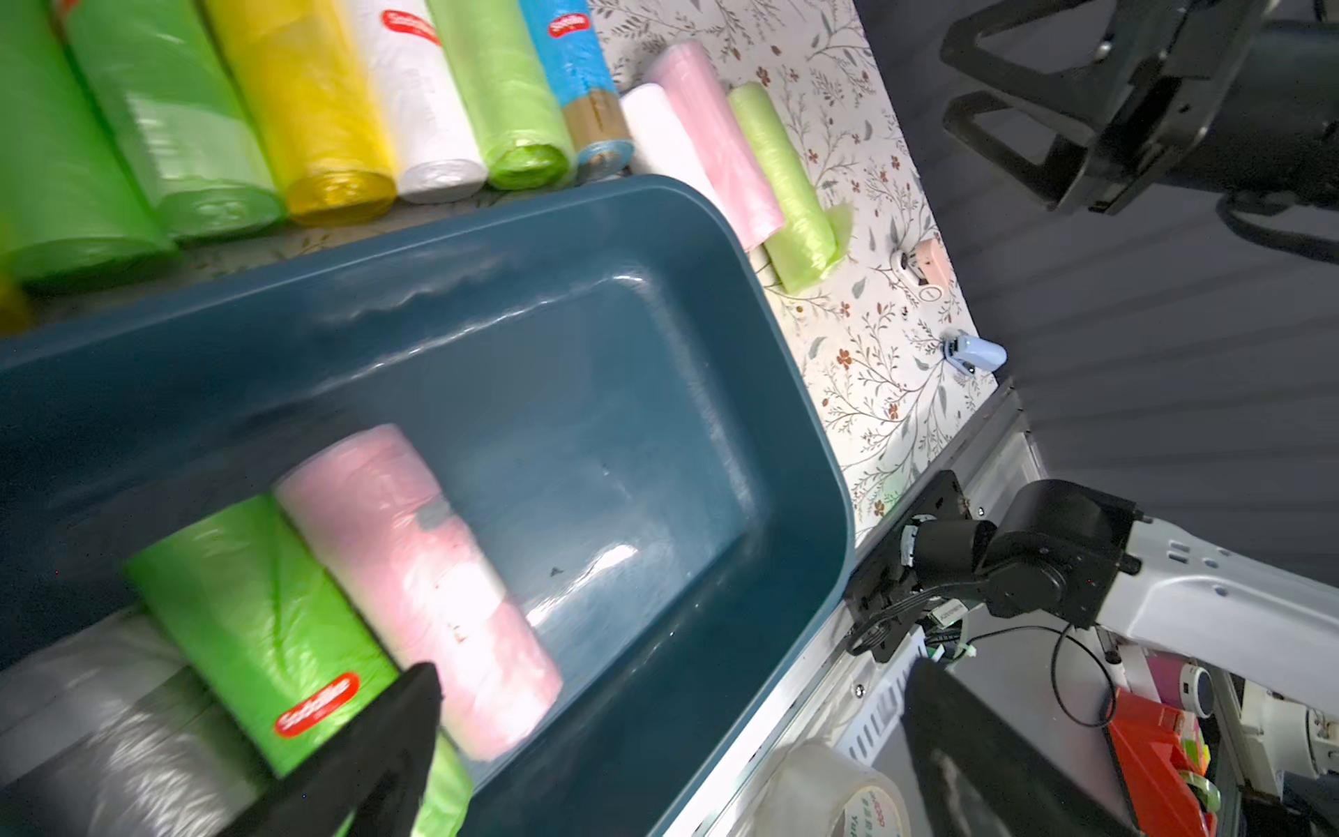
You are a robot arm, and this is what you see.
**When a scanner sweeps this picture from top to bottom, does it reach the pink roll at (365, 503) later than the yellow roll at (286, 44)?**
yes

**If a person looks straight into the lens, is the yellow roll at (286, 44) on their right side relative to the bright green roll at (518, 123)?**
yes

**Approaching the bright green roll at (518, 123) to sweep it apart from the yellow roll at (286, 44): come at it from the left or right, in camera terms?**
left

